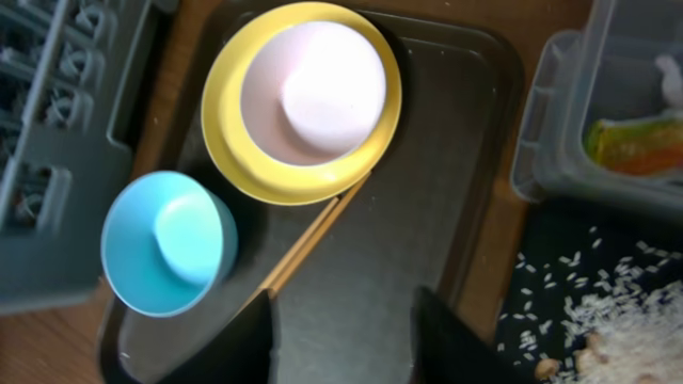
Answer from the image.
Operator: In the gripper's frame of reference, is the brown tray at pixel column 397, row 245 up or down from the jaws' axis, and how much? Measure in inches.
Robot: 3.6 inches down
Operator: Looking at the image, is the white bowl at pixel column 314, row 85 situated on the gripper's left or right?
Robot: left
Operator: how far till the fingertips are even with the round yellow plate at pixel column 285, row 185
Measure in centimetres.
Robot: roughly 21.6 centimetres
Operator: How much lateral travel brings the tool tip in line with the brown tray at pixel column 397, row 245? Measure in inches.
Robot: 1.9 inches to the right
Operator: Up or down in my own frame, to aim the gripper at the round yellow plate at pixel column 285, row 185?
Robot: down
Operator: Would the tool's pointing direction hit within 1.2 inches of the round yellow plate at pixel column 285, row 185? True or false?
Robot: false
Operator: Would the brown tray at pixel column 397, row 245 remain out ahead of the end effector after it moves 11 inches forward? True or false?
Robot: false
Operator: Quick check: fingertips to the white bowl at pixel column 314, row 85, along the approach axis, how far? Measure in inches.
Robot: roughly 10.0 inches
